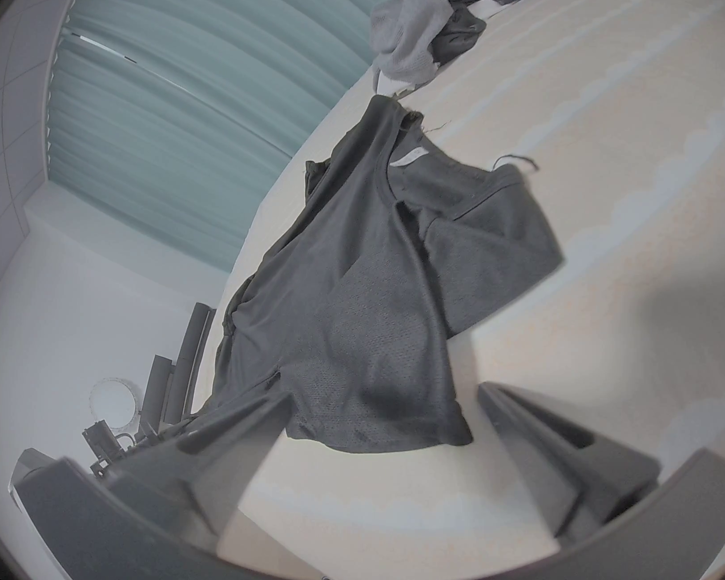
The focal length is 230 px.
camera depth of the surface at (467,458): 3 inches
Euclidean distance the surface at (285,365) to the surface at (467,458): 7 inches
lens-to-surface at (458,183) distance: 5 inches
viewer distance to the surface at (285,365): 8 inches
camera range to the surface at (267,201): 42 inches
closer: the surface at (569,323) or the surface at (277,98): the surface at (569,323)
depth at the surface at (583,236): 3 inches
